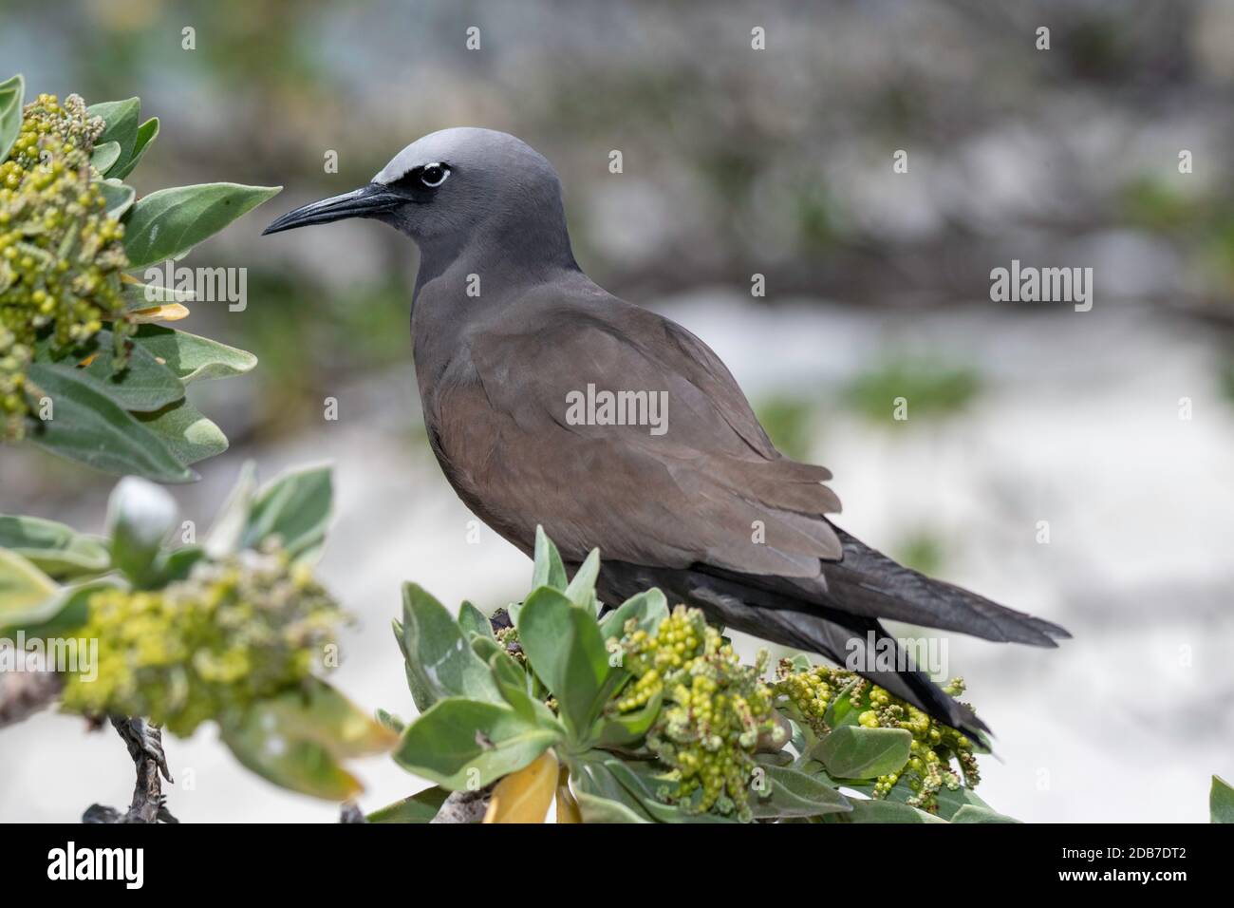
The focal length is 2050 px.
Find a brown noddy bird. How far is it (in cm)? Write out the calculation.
Location: (642, 468)
Edge pixels: (358, 190), (981, 728)
Size in the image = sqrt((981 - 358)**2 + (728 - 190)**2) = 823 px
True size ~ 31.0 cm
Depth = focal length * true size / size in the image = 2050 * 31.0 / 823 = 77.2 cm
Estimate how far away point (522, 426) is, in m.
0.785
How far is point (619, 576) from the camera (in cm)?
75.8
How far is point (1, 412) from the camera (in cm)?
54.2
